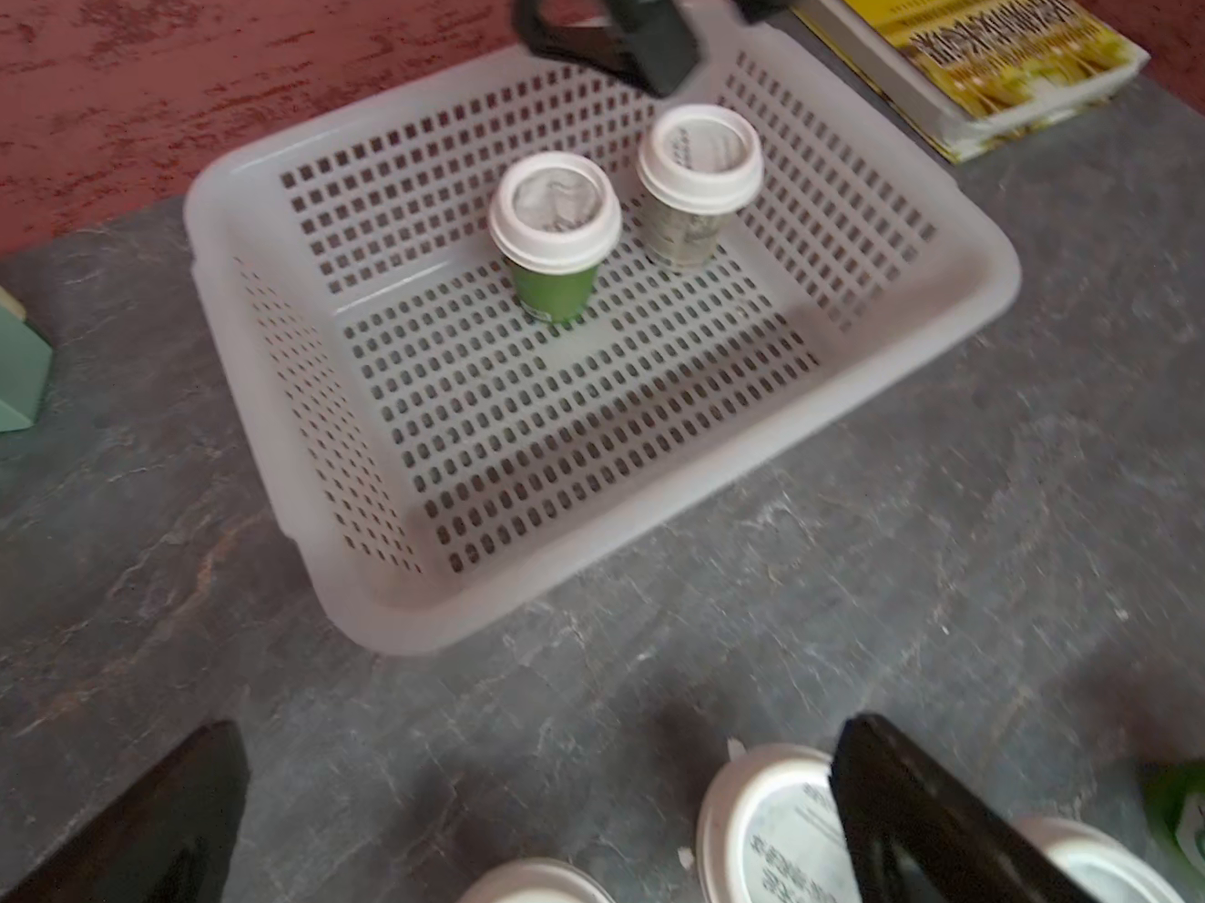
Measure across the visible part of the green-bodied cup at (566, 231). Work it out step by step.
Actual size ≈ 6.5 cm
Opposite edges: (505, 256), (619, 210)
Apparent size = √((619 - 505)² + (256 - 210)²) = 123 px
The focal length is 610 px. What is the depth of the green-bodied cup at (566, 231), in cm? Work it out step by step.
Depth = focal length · actual size / apparent size = 610 · 6.5 / 123 = 32.2 cm
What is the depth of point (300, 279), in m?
0.366
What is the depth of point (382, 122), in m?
0.343
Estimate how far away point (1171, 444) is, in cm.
36.5
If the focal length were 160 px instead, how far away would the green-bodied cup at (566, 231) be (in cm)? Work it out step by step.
Depth = focal length · actual size / apparent size = 160 · 6.5 / 123 = 8.5 cm
